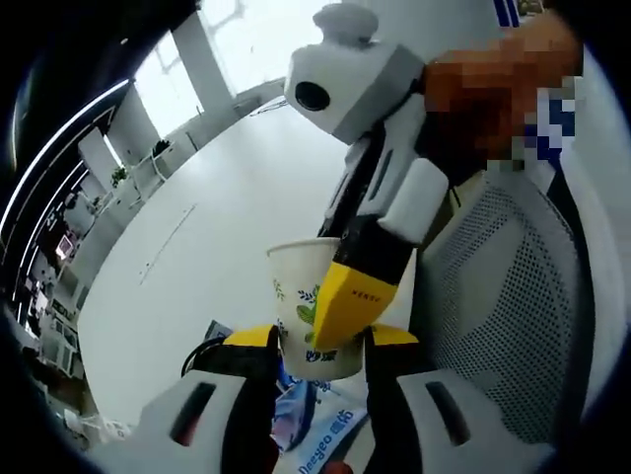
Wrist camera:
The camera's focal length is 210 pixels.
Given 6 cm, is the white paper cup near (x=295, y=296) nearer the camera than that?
no
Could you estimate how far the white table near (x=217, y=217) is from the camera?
43.5 cm
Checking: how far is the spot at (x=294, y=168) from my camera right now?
48.2 cm
